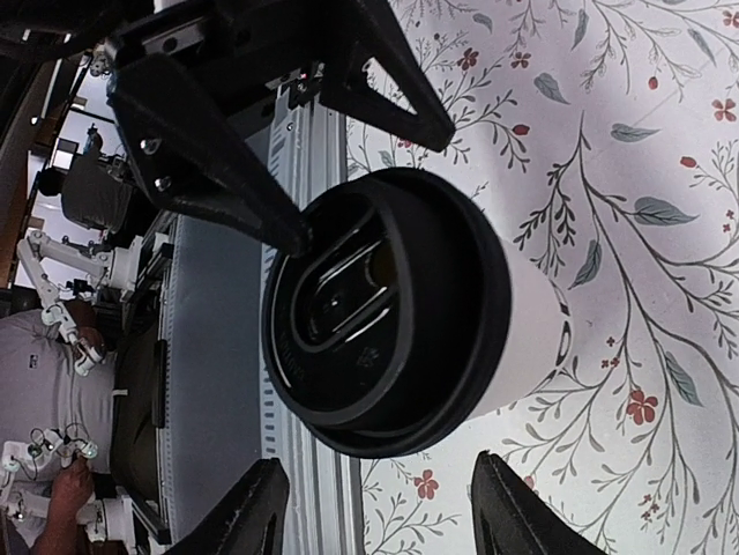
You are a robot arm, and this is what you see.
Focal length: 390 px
In camera coordinates, pixel (x=648, y=221) has a depth of 0.151 m.
Pixel (x=599, y=194) is at a depth of 0.172 m.
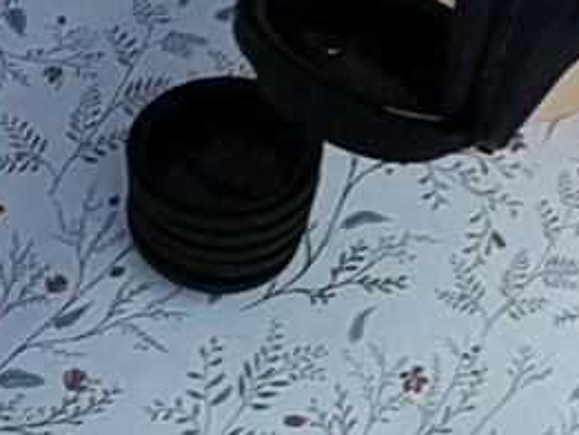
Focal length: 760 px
In camera coordinates, pixel (x=87, y=129) has a depth of 0.427 m.
Pixel (x=56, y=116) is at a depth of 0.429 m.
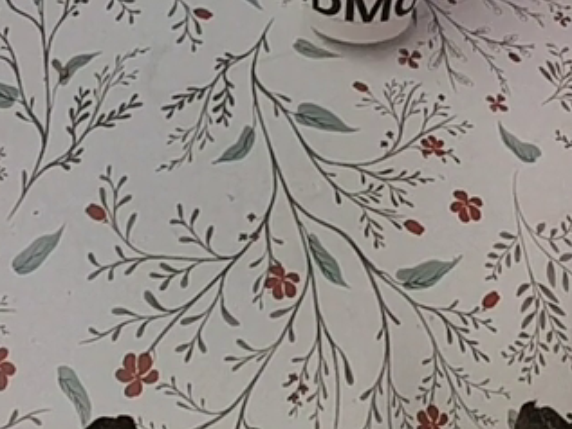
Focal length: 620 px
In camera coordinates, pixel (x=278, y=426) has a depth of 0.241 m.
Pixel (x=401, y=56) is at a depth of 0.327 m.
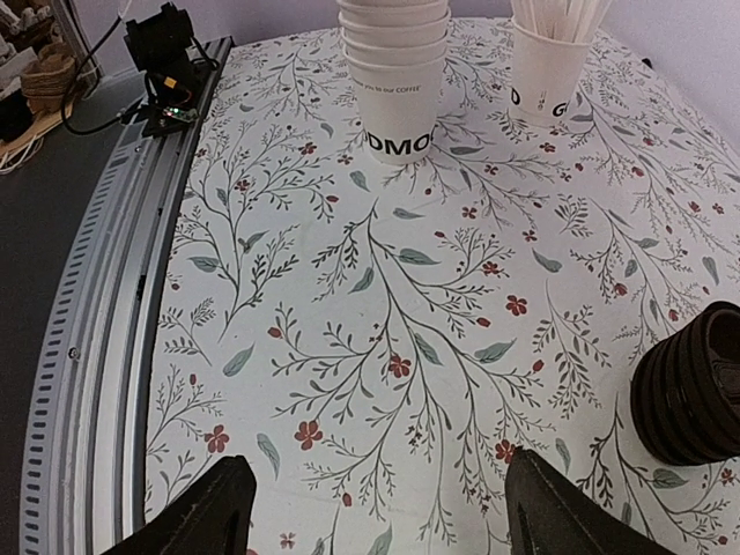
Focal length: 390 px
In camera coordinates, pixel (x=254, y=163) has a depth of 0.382 m.
Pixel (x=265, y=472) is at a depth of 0.219 m.
